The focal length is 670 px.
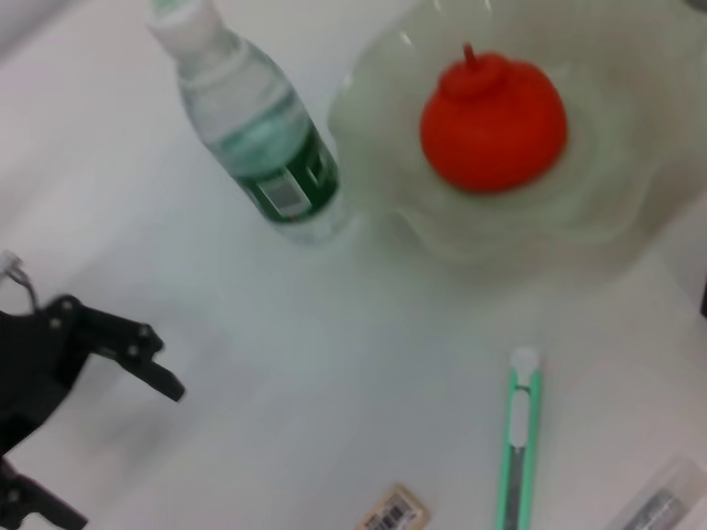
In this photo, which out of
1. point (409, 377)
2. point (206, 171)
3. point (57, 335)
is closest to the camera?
point (57, 335)

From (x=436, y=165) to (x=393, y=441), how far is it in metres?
0.170

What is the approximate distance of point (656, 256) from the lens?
0.361 m

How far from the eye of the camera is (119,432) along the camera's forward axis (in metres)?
0.421

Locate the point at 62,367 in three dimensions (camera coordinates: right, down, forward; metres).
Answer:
(-0.140, 0.047, 0.317)

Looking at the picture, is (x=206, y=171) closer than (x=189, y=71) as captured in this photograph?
No

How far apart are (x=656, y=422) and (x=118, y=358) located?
0.262 m

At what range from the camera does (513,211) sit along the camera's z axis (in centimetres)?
40.3

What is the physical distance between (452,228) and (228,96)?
0.155 m

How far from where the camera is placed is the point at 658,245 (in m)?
0.364

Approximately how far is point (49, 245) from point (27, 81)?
23.4cm

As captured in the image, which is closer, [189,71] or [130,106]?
[189,71]

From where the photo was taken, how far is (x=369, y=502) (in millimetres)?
348

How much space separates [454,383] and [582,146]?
167 mm

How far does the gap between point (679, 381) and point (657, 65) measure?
19.8 centimetres

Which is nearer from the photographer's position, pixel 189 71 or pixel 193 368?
pixel 189 71

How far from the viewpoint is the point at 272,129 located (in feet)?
1.183

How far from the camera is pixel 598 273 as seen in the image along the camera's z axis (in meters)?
0.368

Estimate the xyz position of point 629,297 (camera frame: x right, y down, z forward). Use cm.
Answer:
(14.2, 1.6, 35.6)

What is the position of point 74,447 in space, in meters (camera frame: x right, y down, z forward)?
(-0.181, 0.115, 0.427)

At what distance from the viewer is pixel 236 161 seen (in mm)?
372

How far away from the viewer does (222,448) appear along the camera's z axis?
15.41 inches

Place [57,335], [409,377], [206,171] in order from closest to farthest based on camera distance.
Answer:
1. [57,335]
2. [409,377]
3. [206,171]
